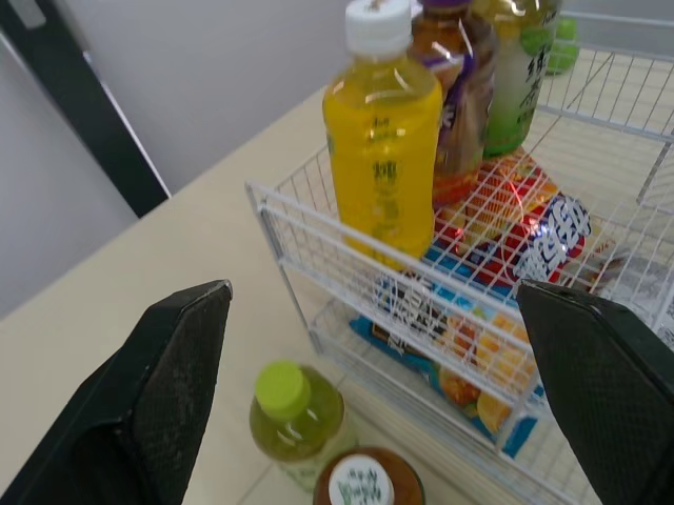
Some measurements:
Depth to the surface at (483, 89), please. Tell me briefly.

The camera sees the surface at (483, 89) at a depth of 241 mm.

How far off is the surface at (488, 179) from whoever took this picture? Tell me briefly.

Relative to the camera, the surface at (488, 179) sits at a depth of 345 mm.

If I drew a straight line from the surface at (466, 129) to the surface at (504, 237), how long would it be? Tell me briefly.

Going straight from the surface at (466, 129) to the surface at (504, 237) covers 120 mm.

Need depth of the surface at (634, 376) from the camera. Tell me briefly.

Looking through the camera, the surface at (634, 376) is about 63 mm away.

